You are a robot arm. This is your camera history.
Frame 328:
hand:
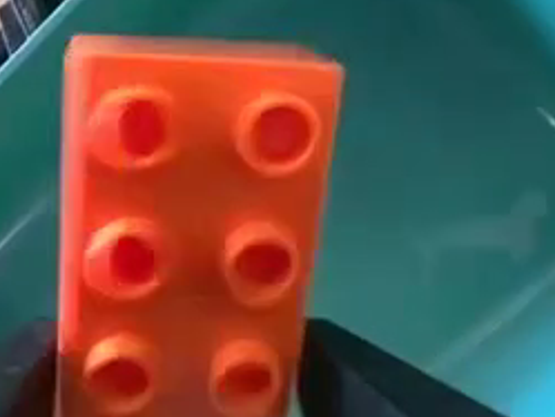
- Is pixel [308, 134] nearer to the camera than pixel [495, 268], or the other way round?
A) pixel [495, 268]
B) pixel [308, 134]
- B
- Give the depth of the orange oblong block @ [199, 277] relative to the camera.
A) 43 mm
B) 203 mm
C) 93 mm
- C
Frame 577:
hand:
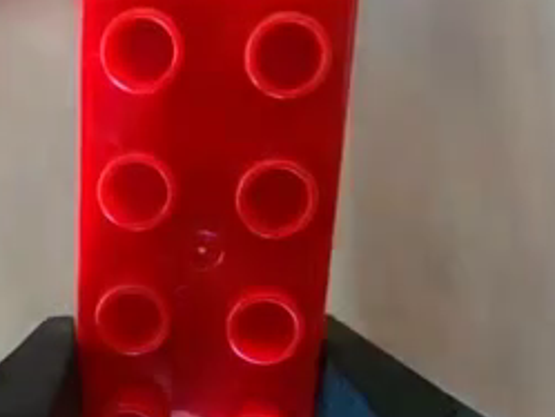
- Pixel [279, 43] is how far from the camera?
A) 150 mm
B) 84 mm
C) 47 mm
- B
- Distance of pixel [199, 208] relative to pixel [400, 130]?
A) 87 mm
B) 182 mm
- A
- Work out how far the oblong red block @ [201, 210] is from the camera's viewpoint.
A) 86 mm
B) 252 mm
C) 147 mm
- A
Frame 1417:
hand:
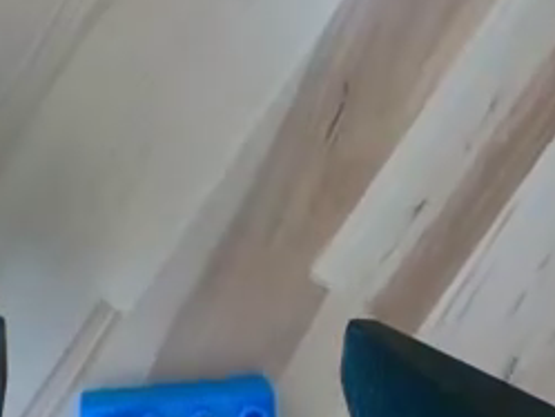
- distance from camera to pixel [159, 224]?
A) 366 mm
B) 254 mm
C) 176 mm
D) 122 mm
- B
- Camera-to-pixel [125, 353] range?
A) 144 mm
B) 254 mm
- B
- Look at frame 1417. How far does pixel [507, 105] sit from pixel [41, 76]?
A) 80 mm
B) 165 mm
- B
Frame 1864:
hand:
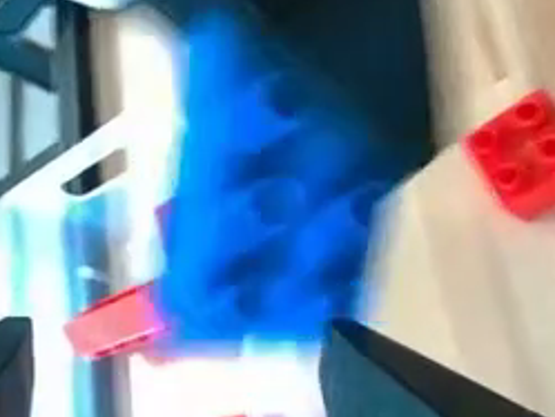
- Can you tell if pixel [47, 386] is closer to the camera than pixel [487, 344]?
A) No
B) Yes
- A
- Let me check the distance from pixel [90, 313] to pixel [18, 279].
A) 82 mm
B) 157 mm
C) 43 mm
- C
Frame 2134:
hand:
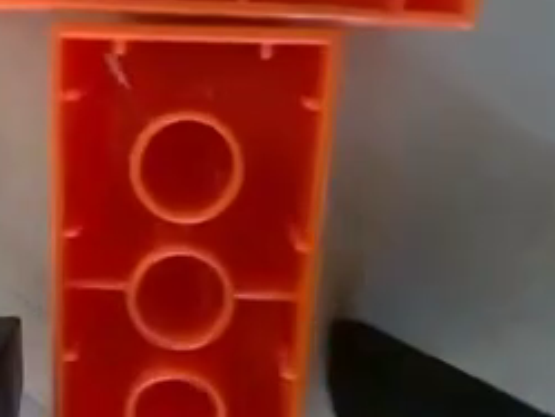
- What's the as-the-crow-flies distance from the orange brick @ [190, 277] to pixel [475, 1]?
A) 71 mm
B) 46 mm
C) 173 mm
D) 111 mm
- B
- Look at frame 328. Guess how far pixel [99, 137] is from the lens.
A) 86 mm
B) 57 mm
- A
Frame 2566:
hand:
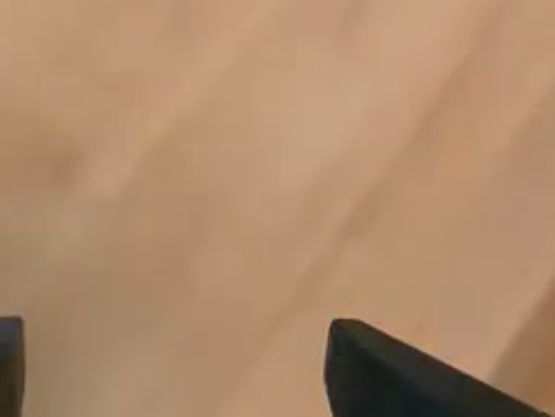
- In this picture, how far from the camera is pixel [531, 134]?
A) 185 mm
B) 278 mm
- B
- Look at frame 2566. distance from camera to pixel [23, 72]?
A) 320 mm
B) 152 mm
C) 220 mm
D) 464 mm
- C
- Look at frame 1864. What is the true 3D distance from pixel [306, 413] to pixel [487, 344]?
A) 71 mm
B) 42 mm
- A
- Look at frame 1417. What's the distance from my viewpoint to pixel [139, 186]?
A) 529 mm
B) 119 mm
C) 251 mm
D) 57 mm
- C
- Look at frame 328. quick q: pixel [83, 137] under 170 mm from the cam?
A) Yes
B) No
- A
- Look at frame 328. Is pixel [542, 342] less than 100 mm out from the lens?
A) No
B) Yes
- A
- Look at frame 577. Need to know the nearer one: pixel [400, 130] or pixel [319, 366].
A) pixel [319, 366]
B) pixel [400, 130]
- A
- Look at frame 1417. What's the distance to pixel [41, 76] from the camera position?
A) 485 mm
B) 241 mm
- B
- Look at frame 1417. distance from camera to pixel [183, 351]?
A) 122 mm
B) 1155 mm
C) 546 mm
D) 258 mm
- D
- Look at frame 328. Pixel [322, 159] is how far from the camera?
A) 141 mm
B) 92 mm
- B
